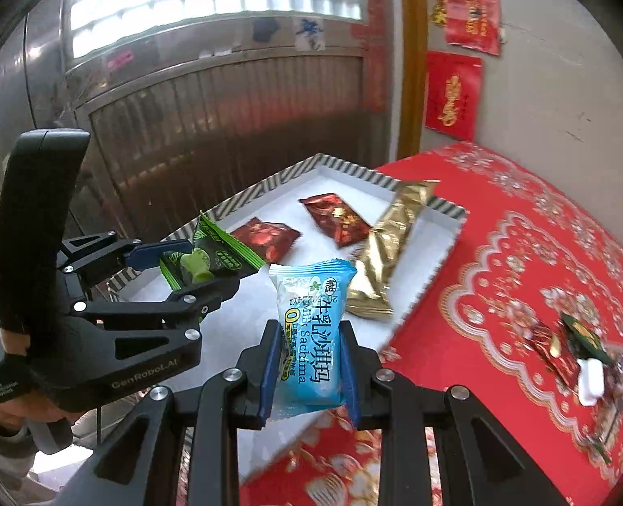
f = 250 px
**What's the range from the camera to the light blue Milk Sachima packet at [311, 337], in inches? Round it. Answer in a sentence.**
From where the picture was taken, the light blue Milk Sachima packet at [311, 337] is about 4 in away.

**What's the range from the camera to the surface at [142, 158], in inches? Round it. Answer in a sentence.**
From where the picture was taken, the surface at [142, 158] is about 13 in away.

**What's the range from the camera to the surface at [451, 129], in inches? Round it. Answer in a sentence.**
From where the picture was taken, the surface at [451, 129] is about 23 in away.

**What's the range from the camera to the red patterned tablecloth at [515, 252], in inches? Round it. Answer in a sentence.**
From where the picture was taken, the red patterned tablecloth at [515, 252] is about 10 in away.

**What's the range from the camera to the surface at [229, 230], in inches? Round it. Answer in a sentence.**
From where the picture was taken, the surface at [229, 230] is about 11 in away.

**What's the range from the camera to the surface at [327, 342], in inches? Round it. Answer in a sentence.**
From where the picture was taken, the surface at [327, 342] is about 4 in away.

